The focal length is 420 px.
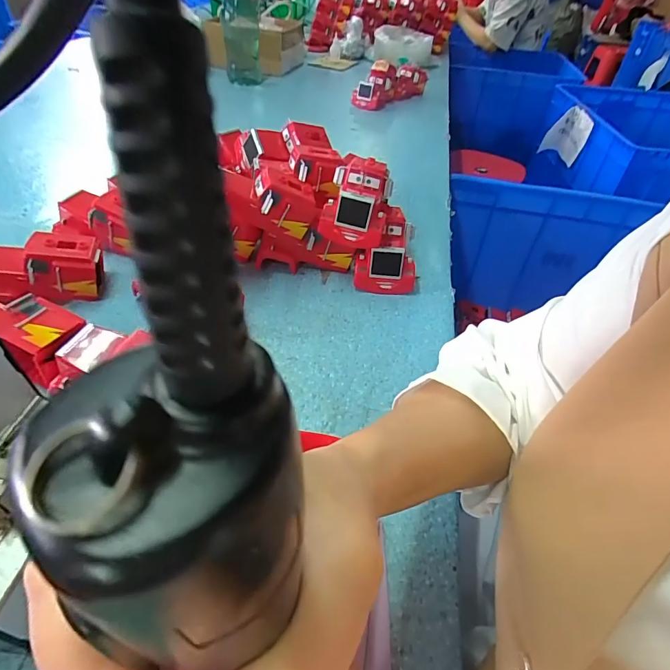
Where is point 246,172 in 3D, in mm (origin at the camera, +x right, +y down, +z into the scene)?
(-122, -227, 576)

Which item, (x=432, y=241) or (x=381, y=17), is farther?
(x=381, y=17)

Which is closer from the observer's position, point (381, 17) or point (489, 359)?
point (489, 359)

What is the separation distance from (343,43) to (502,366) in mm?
1456

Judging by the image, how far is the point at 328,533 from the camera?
0.399 feet

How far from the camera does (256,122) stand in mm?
1136

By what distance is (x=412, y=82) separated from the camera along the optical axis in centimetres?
108.1

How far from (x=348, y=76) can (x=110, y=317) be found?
1169 mm

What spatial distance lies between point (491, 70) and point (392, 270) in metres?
1.421

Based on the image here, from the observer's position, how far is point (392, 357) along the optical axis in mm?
438

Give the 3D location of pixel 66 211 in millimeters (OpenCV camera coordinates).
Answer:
(-329, -152, 516)

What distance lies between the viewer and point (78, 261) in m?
0.443

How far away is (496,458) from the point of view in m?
0.251

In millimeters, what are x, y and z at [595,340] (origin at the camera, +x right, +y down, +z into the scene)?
(134, 2, 211)

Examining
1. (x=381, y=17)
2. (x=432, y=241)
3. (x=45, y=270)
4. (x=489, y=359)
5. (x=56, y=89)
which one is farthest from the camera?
(x=381, y=17)

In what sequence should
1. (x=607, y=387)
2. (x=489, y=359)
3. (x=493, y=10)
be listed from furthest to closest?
1. (x=493, y=10)
2. (x=489, y=359)
3. (x=607, y=387)

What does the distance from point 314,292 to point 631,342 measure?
0.364 meters

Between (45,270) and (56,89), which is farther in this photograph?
(56,89)

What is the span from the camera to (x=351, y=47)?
4.369 feet

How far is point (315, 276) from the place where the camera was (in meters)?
0.523

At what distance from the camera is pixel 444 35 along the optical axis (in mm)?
1493

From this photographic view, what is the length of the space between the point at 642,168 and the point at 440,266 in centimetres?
79.3

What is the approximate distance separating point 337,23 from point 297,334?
4.688ft
